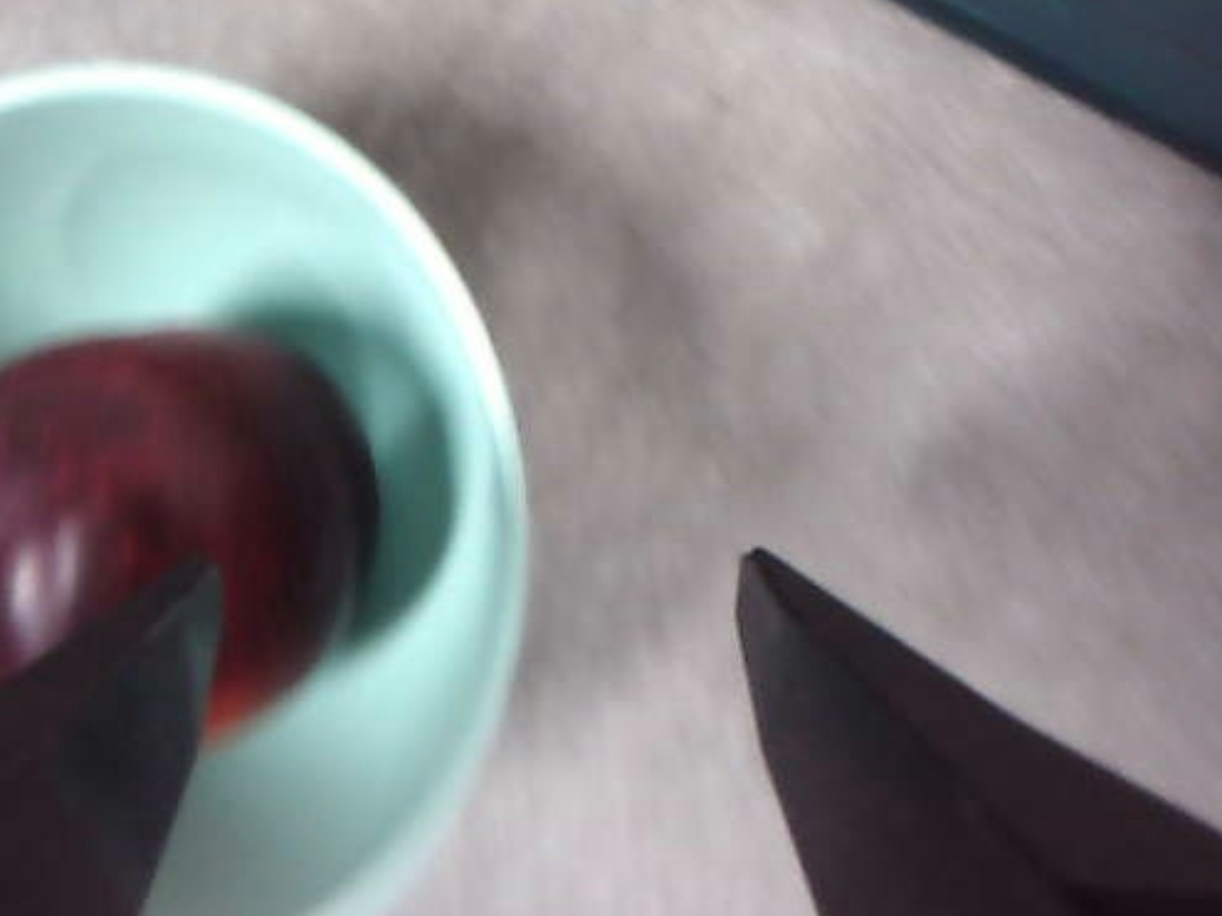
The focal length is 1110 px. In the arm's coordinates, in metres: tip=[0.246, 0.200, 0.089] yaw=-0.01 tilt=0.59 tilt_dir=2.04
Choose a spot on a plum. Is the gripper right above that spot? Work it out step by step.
Plum: pixel (104, 460)
Spot straight below the gripper: (534, 573)
Gap right in the image ≈ -0.052 m
Gap up in the image ≈ 0.013 m
Image right, in the arm's axes = (cos(yaw), sin(yaw)) = (cos(-0.01), sin(-0.01)) = (1.000, -0.010)
Image up, in the arm's axes = (-sin(yaw), cos(yaw)) = (0.010, 1.000)
Move = gap right × image right + gap up × image up = -0.052 × (1.000, -0.010) + 0.013 × (0.010, 1.000) = (-0.052, 0.014) m
Goal = tip + move = (0.246, 0.200) + (-0.052, 0.014) = (0.194, 0.214) m
Length of the move = √((-0.052)² + 0.014²) = 0.054 m
Lined up (within 0.02 m)? 0.054 ≥ 0.02, so no
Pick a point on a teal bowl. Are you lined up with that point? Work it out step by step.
Teal bowl: pixel (72, 201)
Spot straight below the gripper: (534, 573)
Gap right in the image ≈ -0.078 m
Gap up in the image ≈ 0.056 m
Image right, in the arm's axes = (cos(yaw), sin(yaw)) = (cos(-0.01), sin(-0.01)) = (1.000, -0.010)
Image up, in the arm's axes = (-sin(yaw), cos(yaw)) = (0.010, 1.000)
Move = gap right × image right + gap up × image up = -0.078 × (1.000, -0.010) + 0.056 × (0.010, 1.000) = (-0.077, 0.057) m
Goal = tip + move = (0.246, 0.200) + (-0.077, 0.057) = (0.169, 0.257) m
Length of the move = √((-0.077)² + 0.057²) = 0.096 m
Lined up (within 0.02 m)? 0.096 ≥ 0.02, so no
